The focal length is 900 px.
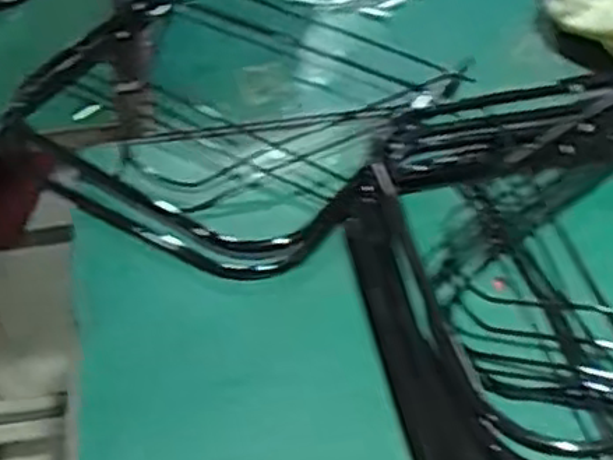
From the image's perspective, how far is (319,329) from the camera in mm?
789

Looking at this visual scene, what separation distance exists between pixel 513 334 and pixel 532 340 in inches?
0.62

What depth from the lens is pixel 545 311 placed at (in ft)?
2.369

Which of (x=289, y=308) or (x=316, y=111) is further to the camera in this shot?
(x=316, y=111)

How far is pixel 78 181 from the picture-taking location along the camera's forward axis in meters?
0.884

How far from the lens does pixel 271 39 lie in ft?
3.539

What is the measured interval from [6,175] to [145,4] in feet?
0.938

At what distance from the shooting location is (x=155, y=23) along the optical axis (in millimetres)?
1109

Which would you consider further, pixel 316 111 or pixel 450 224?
pixel 316 111

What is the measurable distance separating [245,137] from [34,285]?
0.877m

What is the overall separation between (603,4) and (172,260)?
1.769ft

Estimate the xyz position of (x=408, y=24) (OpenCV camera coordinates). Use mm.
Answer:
(125, -252, 1108)

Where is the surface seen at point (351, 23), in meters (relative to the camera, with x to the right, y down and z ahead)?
(0.055, -0.257, 1.122)

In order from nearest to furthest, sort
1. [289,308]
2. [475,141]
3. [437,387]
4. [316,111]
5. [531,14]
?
[437,387] → [289,308] → [475,141] → [316,111] → [531,14]

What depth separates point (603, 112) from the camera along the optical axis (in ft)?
2.898

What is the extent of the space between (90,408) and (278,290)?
0.647ft

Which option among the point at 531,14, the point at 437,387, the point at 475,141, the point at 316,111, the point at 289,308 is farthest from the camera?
the point at 531,14

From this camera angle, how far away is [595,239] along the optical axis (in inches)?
32.88

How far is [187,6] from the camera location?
1106mm

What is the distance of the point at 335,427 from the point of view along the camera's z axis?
2.390 ft

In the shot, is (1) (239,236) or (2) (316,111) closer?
(1) (239,236)

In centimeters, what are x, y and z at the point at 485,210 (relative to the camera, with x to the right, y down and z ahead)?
(16.9, -1.9, 85.6)

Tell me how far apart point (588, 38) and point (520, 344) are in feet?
1.457
